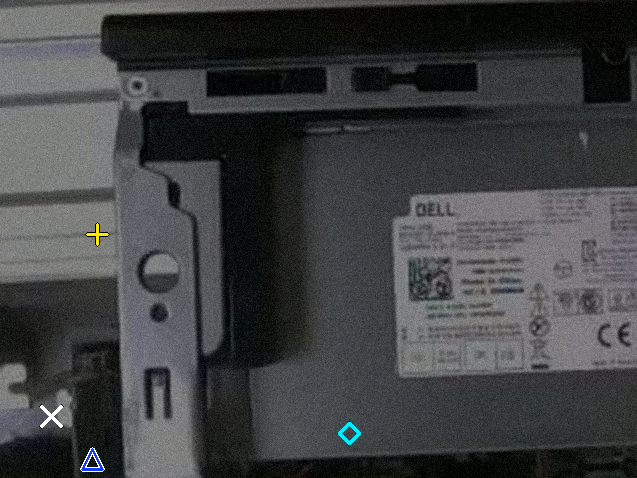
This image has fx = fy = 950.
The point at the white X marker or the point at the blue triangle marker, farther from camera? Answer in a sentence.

Seen from the camera, of the point at the white X marker and the point at the blue triangle marker the further one is the point at the white X marker.

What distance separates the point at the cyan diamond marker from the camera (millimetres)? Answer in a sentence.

The distance between the lens and the point at the cyan diamond marker is 221 mm.

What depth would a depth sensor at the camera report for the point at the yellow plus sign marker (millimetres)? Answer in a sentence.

The camera is separated from the point at the yellow plus sign marker by 393 mm.

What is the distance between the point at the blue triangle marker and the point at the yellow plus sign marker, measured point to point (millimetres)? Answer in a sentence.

The vector from the point at the blue triangle marker to the point at the yellow plus sign marker has a length of 111 mm.

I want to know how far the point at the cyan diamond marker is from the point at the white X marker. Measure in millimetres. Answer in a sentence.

Taking depth into account, the point at the cyan diamond marker and the point at the white X marker are 199 mm apart.

